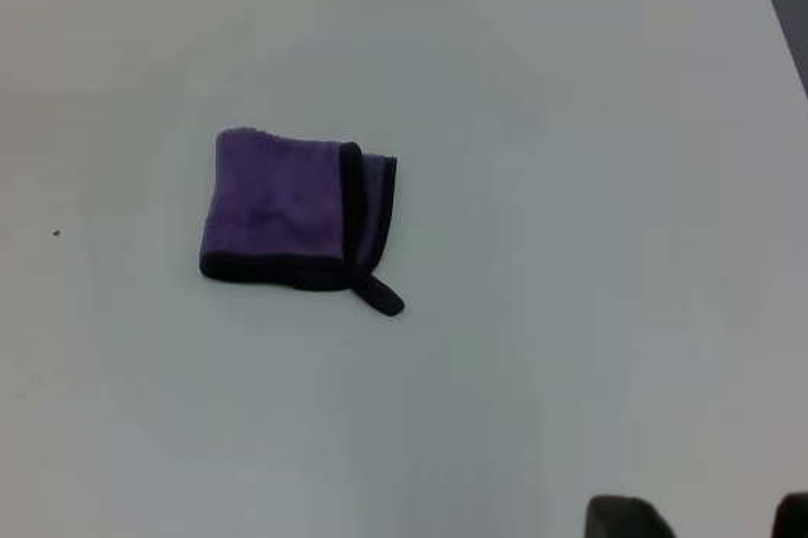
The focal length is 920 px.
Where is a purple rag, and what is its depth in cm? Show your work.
Position in the image: (301, 208)
Edge pixels: (211, 206), (387, 231)
Size in pixels = √((387 − 211)² + (231 − 206)²) = 178 px
Actual size ≈ 11.2 cm
Depth = focal length × actual size / size in pixels = 920 × 11.2 / 178 = 57.9 cm
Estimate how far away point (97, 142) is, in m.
0.63
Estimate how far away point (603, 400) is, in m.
0.53
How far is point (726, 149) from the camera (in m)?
0.64
